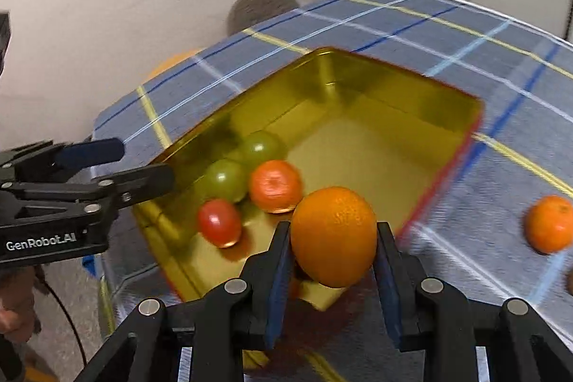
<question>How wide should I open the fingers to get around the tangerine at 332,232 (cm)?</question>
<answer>Somewhere near 3.2 centimeters.</answer>
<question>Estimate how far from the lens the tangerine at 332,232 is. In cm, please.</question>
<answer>Depth: 9.8 centimeters.</answer>
